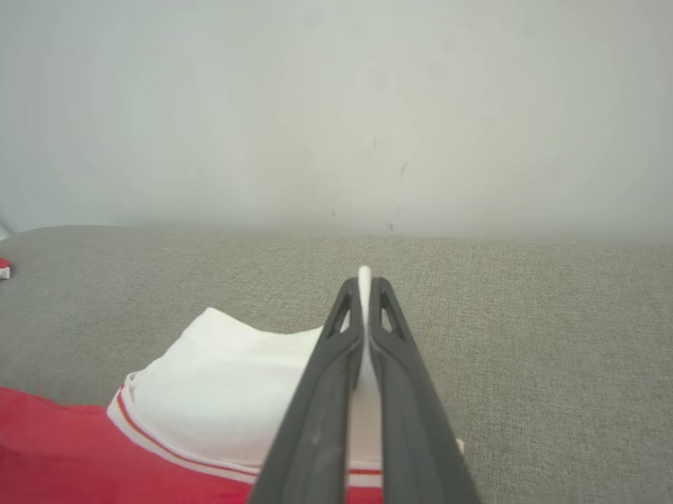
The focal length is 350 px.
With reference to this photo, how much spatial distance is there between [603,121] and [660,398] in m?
0.270

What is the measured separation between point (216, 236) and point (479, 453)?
330 mm

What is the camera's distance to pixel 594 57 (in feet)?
0.922

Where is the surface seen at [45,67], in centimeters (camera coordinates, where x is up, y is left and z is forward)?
(27.3, 42.9, 53.4)

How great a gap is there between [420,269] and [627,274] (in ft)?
0.517

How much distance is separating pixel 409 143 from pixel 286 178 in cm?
18.8

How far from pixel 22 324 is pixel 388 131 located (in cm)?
40.7

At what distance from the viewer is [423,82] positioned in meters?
0.352

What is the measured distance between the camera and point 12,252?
0.467 m

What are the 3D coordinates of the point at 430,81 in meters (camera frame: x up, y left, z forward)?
(0.178, -0.097, 0.349)

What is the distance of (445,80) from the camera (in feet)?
1.123

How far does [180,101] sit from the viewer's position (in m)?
0.485

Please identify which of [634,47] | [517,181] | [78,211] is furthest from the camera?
[78,211]

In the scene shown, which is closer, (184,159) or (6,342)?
(6,342)

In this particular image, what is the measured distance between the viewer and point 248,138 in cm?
48.2

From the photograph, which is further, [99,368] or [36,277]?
[36,277]

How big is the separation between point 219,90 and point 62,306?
0.977 feet

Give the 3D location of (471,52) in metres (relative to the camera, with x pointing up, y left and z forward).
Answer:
(0.194, -0.130, 0.317)

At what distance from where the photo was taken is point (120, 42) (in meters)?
0.459

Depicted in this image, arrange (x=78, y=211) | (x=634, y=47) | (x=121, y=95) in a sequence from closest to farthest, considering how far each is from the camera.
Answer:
1. (x=634, y=47)
2. (x=121, y=95)
3. (x=78, y=211)

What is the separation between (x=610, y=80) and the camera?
28.6 cm

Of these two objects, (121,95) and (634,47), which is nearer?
(634,47)

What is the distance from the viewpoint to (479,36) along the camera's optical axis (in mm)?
306
